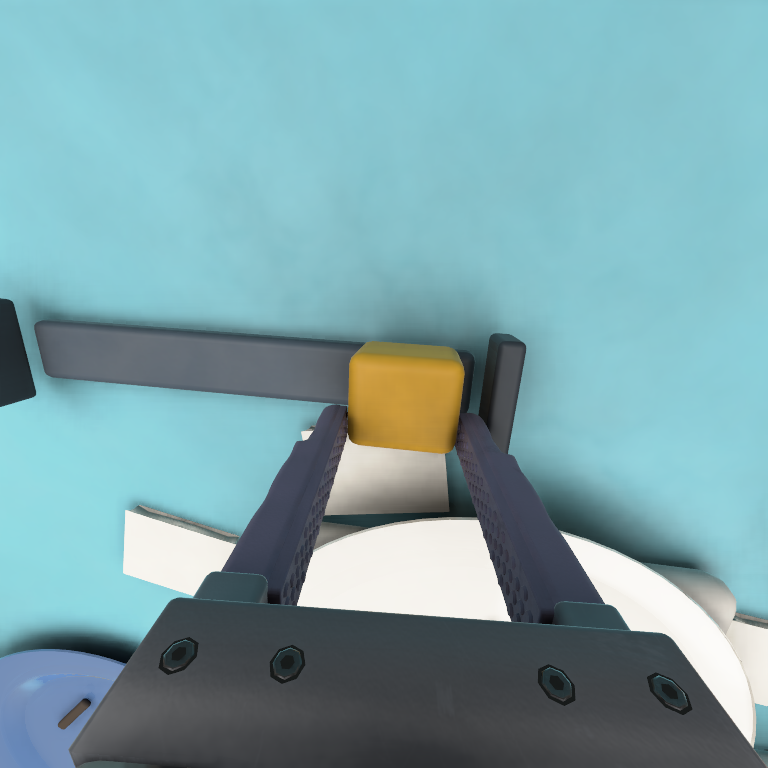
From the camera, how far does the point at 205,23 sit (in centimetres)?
16.2

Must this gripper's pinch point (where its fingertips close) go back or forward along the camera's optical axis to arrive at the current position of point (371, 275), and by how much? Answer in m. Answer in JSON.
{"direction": "forward", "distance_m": 0.019}

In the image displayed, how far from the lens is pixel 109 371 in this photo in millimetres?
207

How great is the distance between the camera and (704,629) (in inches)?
7.05

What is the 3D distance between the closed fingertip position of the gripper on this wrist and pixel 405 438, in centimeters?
1.5

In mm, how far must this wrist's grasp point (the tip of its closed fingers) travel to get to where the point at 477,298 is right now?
78

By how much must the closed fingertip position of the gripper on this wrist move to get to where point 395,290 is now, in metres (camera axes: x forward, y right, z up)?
(0.020, -0.002, 0.070)

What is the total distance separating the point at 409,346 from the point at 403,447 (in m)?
0.048

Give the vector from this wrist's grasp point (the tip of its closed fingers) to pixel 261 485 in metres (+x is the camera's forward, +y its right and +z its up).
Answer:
(0.066, -0.091, -0.049)

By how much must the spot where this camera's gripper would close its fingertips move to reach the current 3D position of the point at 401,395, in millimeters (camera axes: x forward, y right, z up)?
(-20, -1, 15)

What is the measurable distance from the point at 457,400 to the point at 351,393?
4.6cm

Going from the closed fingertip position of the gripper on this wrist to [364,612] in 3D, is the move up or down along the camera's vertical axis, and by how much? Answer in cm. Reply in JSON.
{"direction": "down", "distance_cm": 1.7}

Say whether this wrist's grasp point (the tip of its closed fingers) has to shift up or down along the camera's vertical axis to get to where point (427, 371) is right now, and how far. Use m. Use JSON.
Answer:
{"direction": "up", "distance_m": 0.025}

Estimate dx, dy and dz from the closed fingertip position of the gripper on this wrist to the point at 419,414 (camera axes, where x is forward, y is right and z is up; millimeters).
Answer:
(-18, 7, 7)

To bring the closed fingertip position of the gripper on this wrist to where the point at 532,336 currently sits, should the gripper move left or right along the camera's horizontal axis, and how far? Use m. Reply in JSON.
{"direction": "right", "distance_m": 0.071}

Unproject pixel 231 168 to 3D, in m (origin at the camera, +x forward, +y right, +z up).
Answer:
(0.179, -0.079, 0.111)

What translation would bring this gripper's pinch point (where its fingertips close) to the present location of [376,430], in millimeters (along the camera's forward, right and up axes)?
(-14, -12, -1)

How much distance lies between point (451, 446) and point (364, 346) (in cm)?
6.1

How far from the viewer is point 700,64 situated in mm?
146

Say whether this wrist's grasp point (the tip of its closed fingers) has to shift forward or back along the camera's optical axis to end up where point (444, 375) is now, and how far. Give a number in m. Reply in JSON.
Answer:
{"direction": "back", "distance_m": 0.024}
